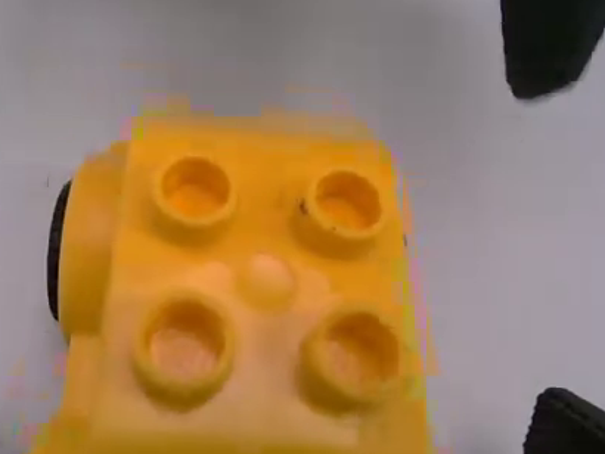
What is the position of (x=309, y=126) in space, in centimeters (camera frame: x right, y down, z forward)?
(0.1, -2.6, 14.8)

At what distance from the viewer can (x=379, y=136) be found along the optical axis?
151 mm

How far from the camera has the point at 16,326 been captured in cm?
10.8

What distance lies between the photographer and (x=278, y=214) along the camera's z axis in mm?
76

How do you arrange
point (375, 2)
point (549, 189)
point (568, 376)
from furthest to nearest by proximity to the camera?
point (375, 2), point (549, 189), point (568, 376)

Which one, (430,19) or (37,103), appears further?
(430,19)

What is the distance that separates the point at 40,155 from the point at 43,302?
3.7 cm

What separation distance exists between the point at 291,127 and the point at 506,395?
0.08m

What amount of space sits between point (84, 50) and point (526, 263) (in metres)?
0.12

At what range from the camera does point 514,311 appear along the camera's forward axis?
0.13 m

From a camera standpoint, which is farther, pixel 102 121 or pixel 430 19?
pixel 430 19

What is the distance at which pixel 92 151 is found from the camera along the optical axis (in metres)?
0.13

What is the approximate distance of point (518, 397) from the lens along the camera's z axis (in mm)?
123

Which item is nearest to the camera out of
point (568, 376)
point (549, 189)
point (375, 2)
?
point (568, 376)

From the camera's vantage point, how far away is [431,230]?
13.9cm

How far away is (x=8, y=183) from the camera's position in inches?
4.82

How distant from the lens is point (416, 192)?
0.473 ft

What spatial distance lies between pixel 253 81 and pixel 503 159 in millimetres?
69

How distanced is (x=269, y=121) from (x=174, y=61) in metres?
0.03

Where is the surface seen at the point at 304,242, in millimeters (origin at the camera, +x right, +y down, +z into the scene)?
(0, 2, 75)

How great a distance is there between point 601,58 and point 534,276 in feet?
0.29

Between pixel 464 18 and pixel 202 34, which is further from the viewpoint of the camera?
pixel 464 18

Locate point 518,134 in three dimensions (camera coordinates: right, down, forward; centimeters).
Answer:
(5.8, -2.5, 16.1)
